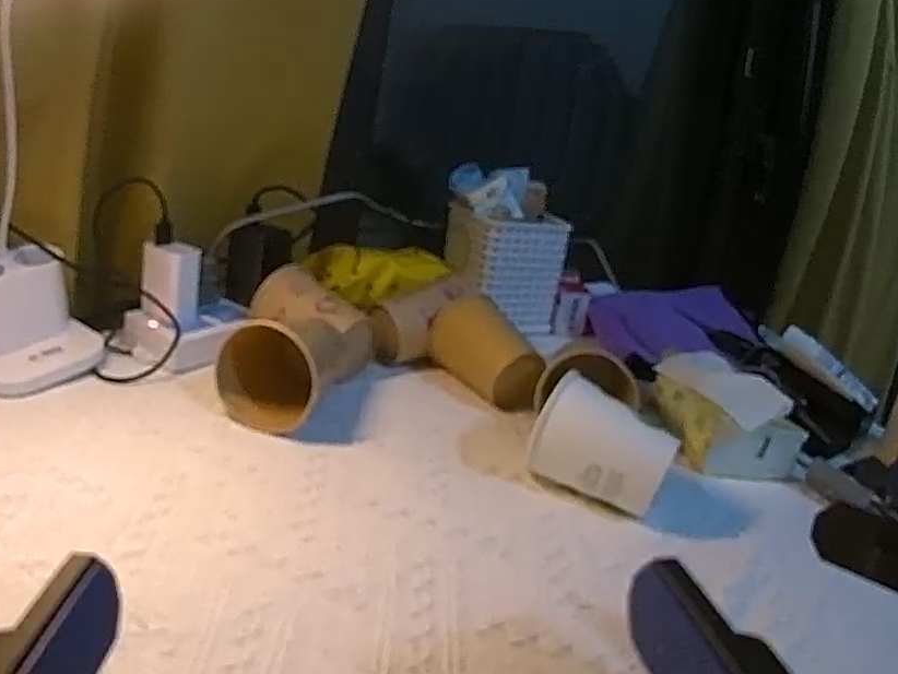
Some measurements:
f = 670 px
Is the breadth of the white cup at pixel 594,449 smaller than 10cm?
Yes.
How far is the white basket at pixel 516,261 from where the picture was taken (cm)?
63.2cm.
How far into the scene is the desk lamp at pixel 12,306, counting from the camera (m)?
0.438m.
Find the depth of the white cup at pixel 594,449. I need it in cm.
38.3cm.
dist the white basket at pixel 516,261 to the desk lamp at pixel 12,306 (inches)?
17.8in.
